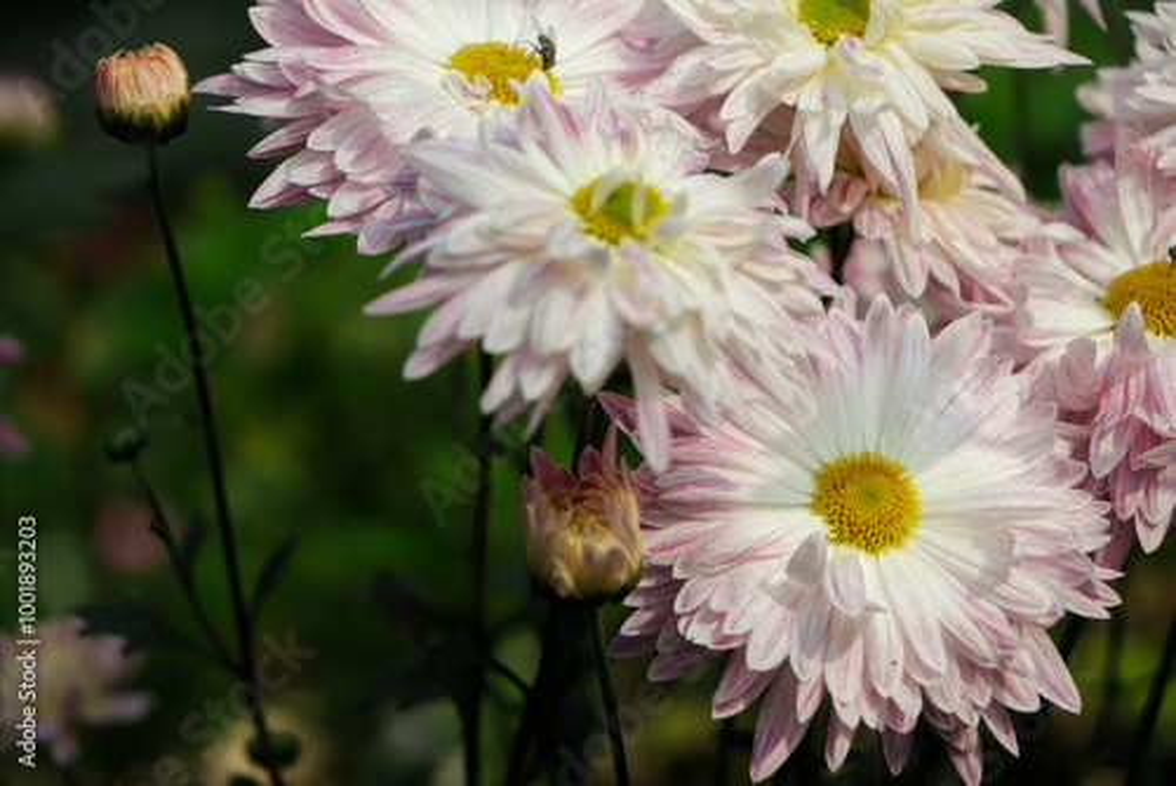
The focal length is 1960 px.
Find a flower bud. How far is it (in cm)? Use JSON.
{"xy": [582, 525], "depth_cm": 29.8}
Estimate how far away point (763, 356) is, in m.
0.290
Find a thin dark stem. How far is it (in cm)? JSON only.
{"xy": [182, 568], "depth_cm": 38.7}
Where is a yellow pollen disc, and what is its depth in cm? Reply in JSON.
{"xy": [499, 67], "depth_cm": 35.8}
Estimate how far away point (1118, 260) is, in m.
0.373
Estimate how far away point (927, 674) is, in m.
0.314
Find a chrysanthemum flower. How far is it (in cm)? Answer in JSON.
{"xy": [603, 260], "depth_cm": 28.1}
